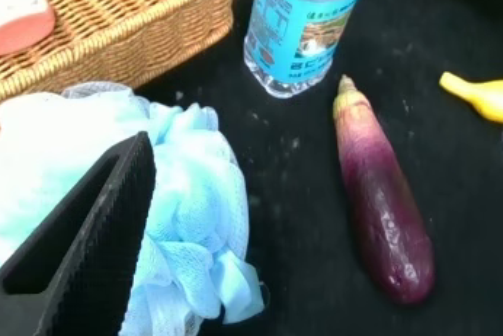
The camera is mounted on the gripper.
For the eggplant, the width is 4.0 cm.
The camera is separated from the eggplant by 28.7 cm.
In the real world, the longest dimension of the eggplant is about 15.3 cm.
